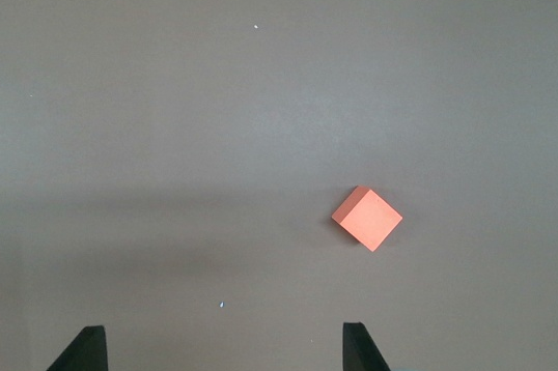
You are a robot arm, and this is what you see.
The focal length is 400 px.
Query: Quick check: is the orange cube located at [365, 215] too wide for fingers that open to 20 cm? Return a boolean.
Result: false
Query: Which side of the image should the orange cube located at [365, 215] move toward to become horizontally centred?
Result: left
